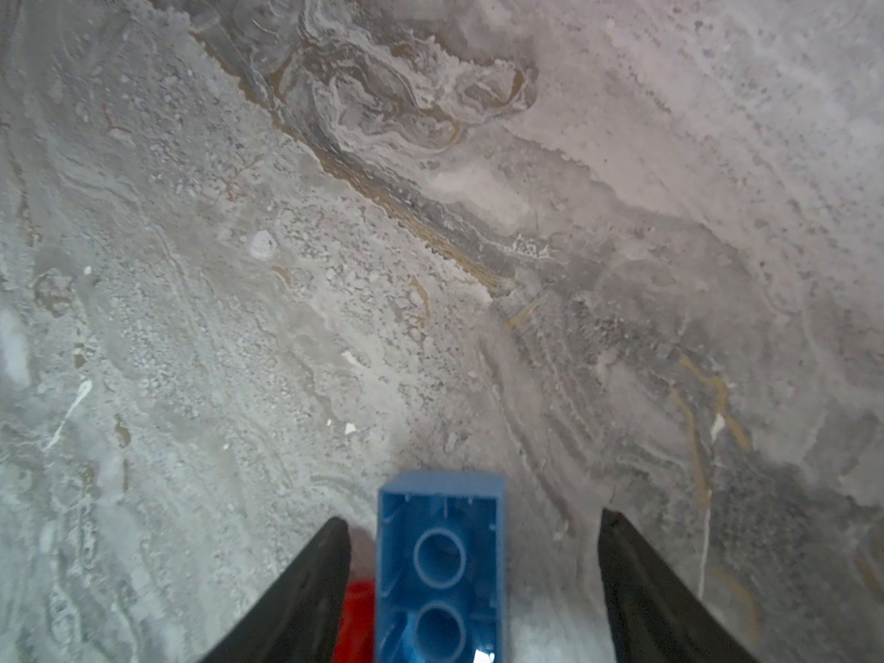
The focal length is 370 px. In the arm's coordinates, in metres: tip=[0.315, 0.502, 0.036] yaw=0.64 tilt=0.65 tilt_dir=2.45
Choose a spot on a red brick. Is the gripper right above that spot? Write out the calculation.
Red brick: pixel (357, 620)
Where the gripper would land: (465, 534)
Gap right in the picture ≈ -0.032 m
Gap up in the picture ≈ -0.025 m
Picture right, in the arm's axes = (cos(yaw), sin(yaw)) = (cos(0.64), sin(0.64)) = (0.802, 0.597)
Picture up, in the arm's axes = (-sin(yaw), cos(yaw)) = (-0.597, 0.802)
Move = gap right · picture right + gap up · picture up = -0.032 · (0.802, 0.597) + (-0.025) · (-0.597, 0.802) = (-0.011, -0.039) m
Goal = tip + move = (0.315, 0.502) + (-0.011, -0.039) = (0.304, 0.463) m
Distance to move = √((-0.011)² + (-0.039)²) = 0.041 m
Lined up (within 0.02 m)? 0.041 ≥ 0.02, so no
